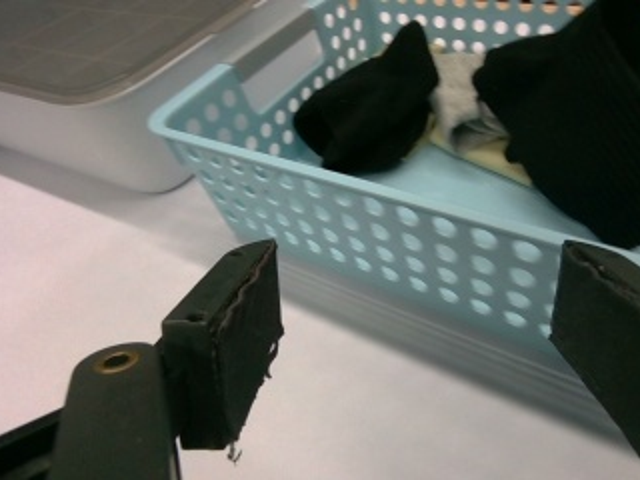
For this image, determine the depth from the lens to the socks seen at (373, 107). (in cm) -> I'd estimate 26.6 cm.
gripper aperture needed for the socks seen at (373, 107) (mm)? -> 92 mm or so.
